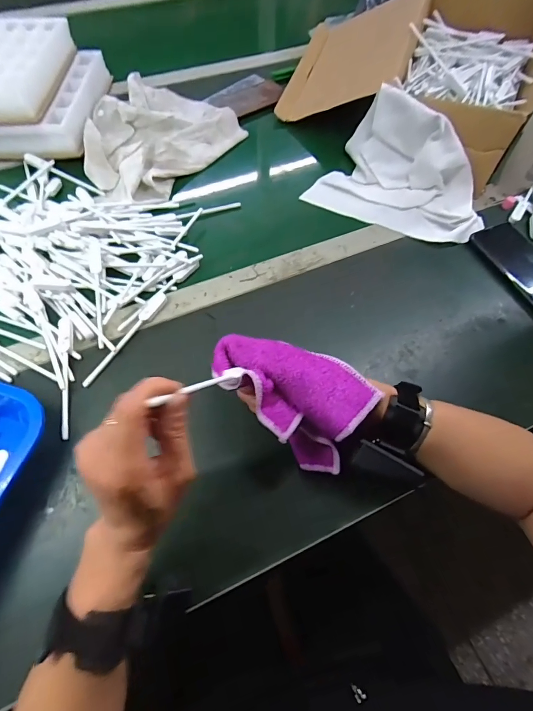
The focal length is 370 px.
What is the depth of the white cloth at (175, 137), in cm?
62.6
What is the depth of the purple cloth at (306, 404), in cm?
36.9
